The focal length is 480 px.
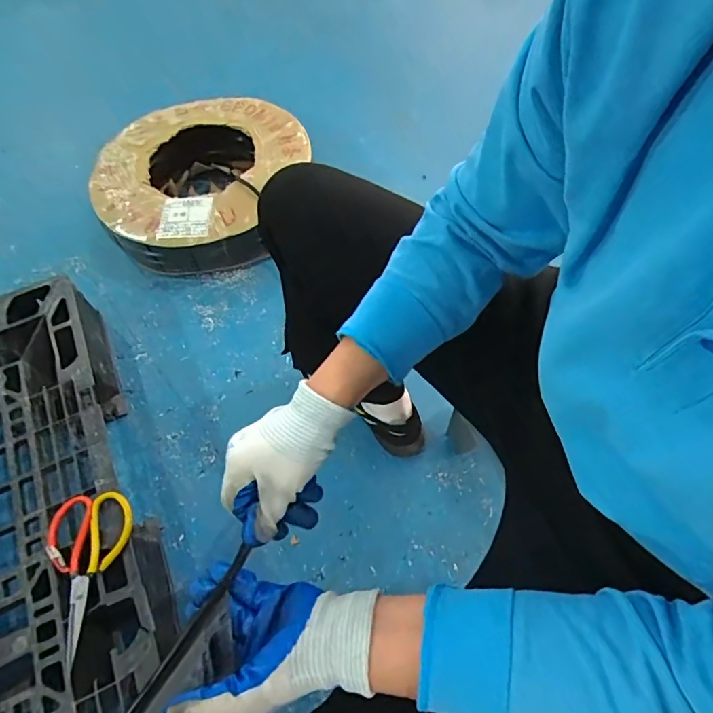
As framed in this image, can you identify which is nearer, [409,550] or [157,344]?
[409,550]

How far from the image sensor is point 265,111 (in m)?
1.086

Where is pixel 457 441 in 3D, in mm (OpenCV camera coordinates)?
(173, 145, 827)

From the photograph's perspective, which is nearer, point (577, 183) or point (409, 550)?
point (577, 183)

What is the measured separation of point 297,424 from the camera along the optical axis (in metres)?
0.382

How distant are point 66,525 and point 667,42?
81.3 cm

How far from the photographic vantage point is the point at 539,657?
29.4 centimetres

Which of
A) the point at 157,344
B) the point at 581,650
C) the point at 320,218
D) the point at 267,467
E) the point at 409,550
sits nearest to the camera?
the point at 581,650

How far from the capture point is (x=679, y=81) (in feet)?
0.644

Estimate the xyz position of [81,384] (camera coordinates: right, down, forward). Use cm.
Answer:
(-44.5, 4.6, 78.4)

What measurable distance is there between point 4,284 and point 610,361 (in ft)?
3.918

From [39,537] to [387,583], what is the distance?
50.0 centimetres

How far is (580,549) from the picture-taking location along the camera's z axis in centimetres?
46.3

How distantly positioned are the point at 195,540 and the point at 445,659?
1.870 ft

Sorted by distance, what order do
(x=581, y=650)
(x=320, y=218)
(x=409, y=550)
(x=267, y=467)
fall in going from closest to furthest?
(x=581, y=650) → (x=267, y=467) → (x=320, y=218) → (x=409, y=550)

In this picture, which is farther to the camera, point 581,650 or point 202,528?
point 202,528

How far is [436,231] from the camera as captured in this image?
397 mm

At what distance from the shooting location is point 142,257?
100.2 cm

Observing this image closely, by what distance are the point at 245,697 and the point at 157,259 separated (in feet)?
2.804

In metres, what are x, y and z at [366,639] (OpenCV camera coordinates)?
(0.007, 0.188, 0.322)

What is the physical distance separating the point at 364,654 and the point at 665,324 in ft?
0.880

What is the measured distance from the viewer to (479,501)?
78.2cm

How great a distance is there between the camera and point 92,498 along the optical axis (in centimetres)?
69.0
